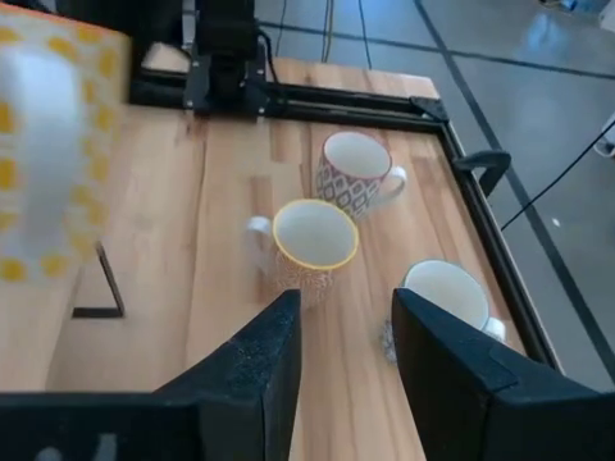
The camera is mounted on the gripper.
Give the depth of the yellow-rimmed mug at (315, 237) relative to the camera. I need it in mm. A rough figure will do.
about 433 mm
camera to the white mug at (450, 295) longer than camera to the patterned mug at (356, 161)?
nope
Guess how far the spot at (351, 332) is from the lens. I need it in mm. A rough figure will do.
about 469 mm
